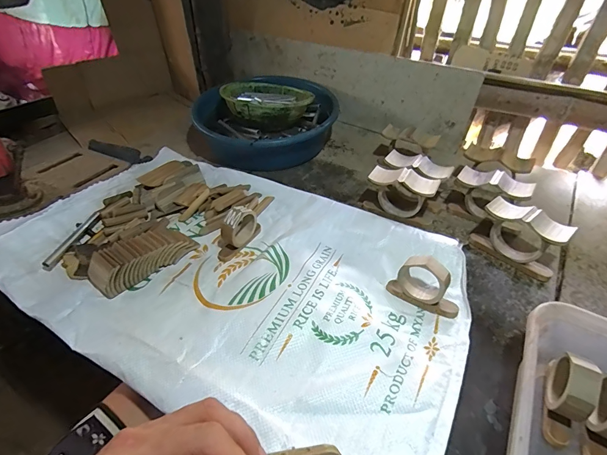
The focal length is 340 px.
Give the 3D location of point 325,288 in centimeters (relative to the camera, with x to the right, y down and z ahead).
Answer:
(3.2, 9.1, 50.9)

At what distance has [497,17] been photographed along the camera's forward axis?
2.349 feet

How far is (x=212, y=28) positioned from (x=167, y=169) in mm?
505

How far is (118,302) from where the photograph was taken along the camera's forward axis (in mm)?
517

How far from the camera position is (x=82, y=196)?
2.110 feet

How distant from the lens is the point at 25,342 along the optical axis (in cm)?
107.6

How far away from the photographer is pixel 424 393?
39.7 centimetres

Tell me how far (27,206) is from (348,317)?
594 mm

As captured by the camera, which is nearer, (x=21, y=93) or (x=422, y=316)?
(x=422, y=316)

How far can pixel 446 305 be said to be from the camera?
488 mm

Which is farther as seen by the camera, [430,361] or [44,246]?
[44,246]

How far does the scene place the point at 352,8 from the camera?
0.833 meters

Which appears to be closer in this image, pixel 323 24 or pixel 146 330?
pixel 146 330

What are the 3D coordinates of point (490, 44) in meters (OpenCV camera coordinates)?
(0.403, -0.396, 0.742)

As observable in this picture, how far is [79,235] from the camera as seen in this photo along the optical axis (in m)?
0.597

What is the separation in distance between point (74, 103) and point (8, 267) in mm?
747

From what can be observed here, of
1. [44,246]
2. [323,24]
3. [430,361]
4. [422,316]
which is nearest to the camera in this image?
[430,361]

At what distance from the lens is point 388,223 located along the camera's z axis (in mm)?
615

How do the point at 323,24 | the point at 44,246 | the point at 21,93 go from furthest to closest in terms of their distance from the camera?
the point at 21,93, the point at 323,24, the point at 44,246

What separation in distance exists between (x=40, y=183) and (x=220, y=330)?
50.2cm

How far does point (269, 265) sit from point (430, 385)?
28.1cm

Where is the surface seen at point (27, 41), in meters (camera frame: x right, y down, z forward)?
(-1.170, -0.791, 1.461)

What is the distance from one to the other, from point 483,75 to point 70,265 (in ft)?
2.814
